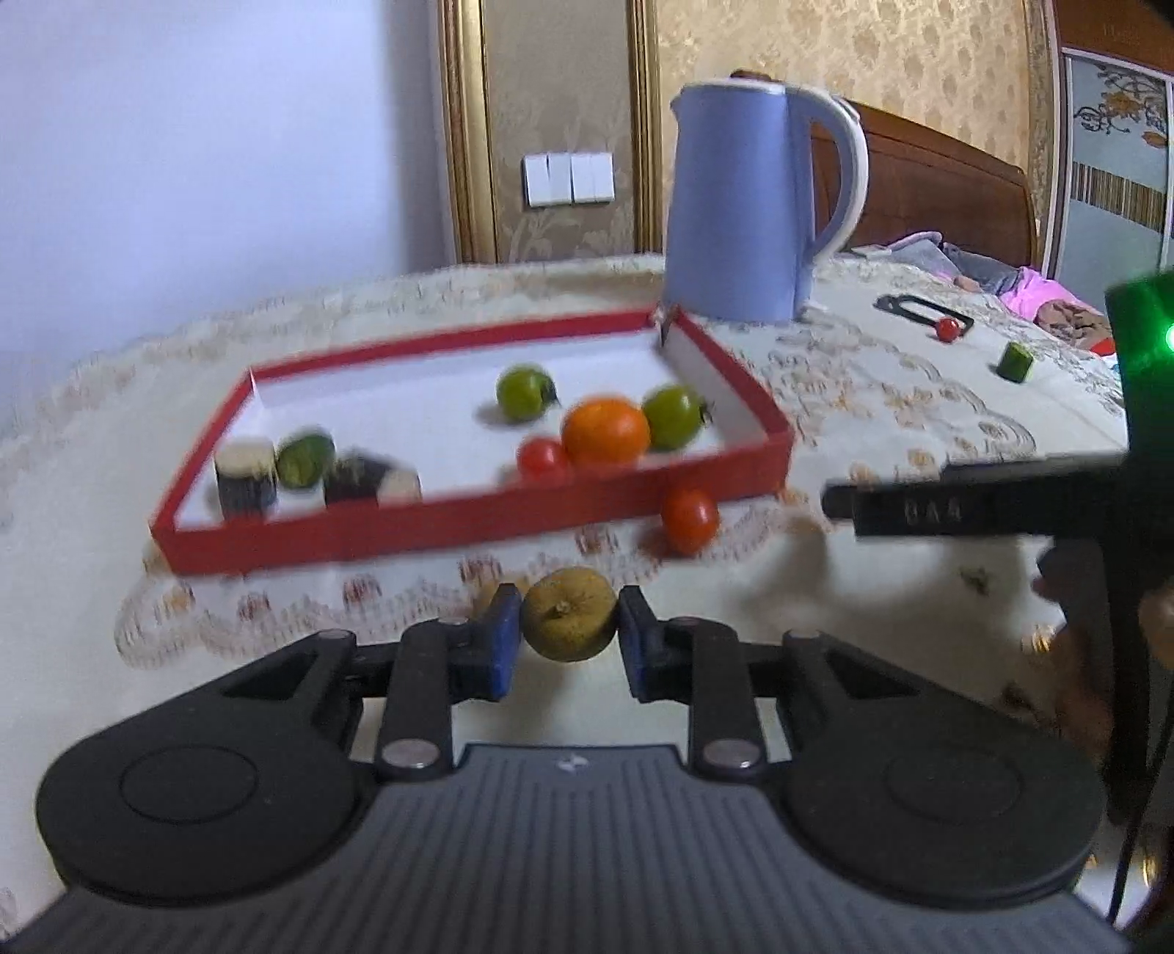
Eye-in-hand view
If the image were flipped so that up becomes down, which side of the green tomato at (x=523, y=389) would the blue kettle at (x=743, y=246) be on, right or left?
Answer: right
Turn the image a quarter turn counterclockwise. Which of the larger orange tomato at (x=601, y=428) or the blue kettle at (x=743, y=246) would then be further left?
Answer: the blue kettle
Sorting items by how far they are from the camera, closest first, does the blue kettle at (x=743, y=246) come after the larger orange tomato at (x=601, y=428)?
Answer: yes
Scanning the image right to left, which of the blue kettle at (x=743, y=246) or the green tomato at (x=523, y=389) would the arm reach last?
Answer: the green tomato
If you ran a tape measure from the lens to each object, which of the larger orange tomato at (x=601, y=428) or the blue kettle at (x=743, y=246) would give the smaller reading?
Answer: the larger orange tomato
